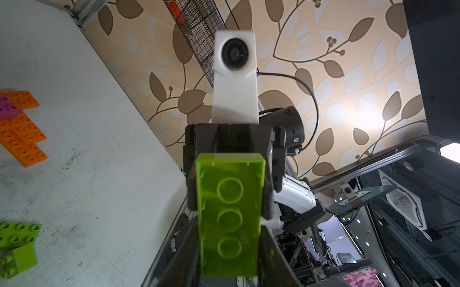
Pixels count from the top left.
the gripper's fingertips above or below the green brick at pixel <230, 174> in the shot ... below
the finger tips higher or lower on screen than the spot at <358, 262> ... higher
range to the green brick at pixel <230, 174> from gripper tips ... 4 cm
